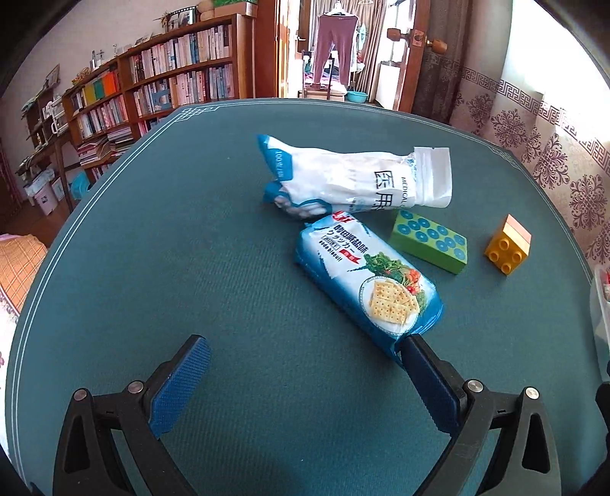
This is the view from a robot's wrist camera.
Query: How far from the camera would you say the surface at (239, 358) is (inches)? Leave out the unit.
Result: 4.4
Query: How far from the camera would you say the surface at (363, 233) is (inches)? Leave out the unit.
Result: 5.2
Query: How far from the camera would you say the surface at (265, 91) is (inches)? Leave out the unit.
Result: 42.2
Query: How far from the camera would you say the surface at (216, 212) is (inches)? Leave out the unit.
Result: 6.8
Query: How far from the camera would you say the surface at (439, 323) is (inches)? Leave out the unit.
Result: 5.0
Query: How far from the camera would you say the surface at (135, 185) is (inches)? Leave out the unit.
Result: 7.8
